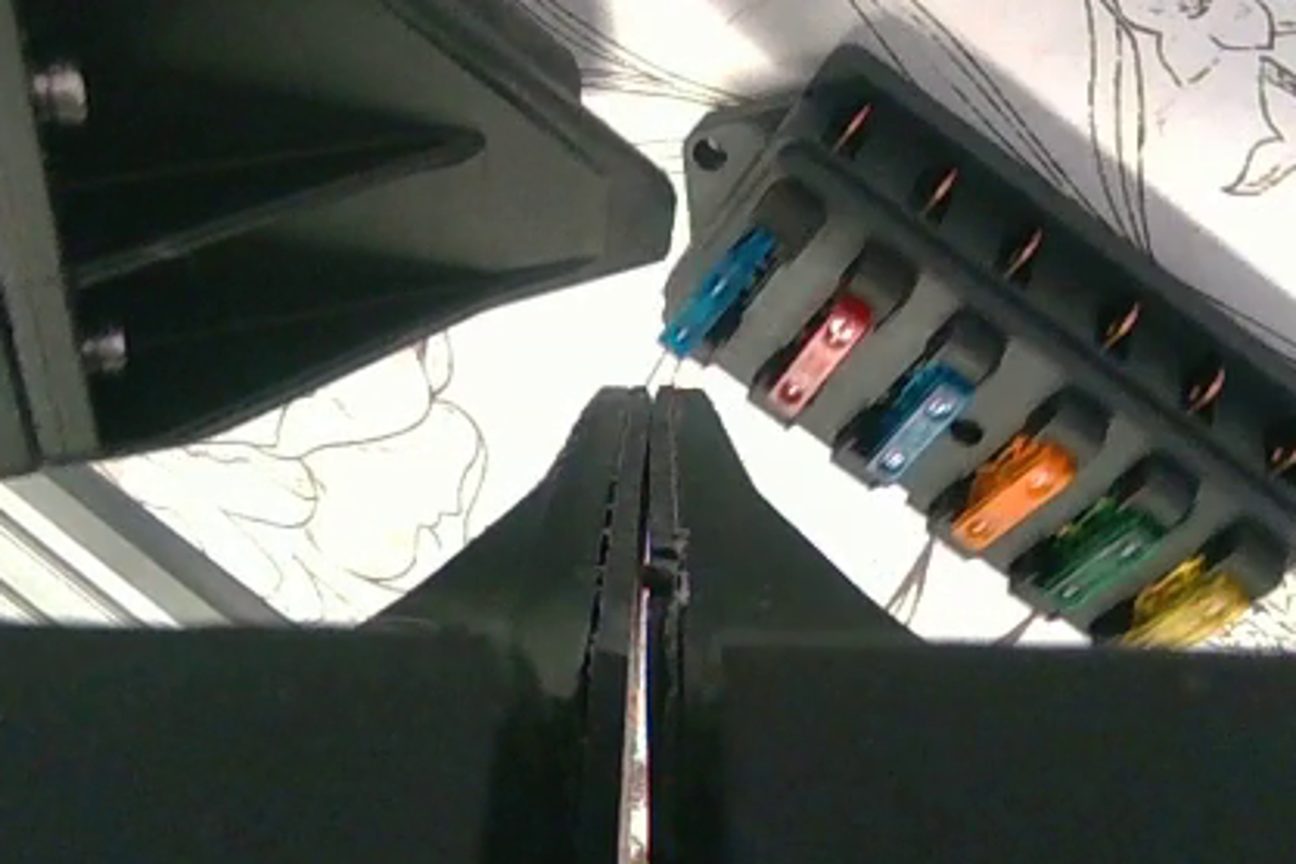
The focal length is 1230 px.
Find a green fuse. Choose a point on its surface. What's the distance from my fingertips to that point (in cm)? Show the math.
Where the fingertips would meet: at (615, 416), depth ≈ 14.9 cm
Green fuse: at (1111, 539), depth ≈ 17.4 cm
Forward = object depth − fingertip depth = 17.4 − 14.9 = 2.5 cm
Right of the fingertips ≈ 7.0 cm
Down from the fingertips ≈ 2.1 cm
Total distance = √(forward² + right² + down²) = √(2.5² + 7.0² + 2.1²) = 7.7 cm
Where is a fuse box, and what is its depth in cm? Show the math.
Position in the image: (924, 309)
Edge pixels: (690, 143), (1280, 574)
Size in pixels = √((1280 − 690)² + (574 − 143)²) = 731 px
True size ≈ 10.6 cm
Distance from the camera = focal length × true size ÷ size in pixels = 1230 × 10.6 ÷ 731 = 17.8 cm
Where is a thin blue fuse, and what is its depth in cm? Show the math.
Position in the image: (753, 253)
Edge pixels: (666, 349), (770, 238)
Size in pixels = √((770 − 666)² + (349 − 238)²) = 152 px
True size ≈ 2.3 cm
Distance from the camera = focal length × true size ÷ size in pixels = 1230 × 2.3 ÷ 152 = 18.6 cm
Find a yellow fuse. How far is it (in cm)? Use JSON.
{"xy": [1194, 601], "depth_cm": 17.2}
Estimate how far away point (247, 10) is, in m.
0.12
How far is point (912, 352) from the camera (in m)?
0.17
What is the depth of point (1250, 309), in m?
0.18
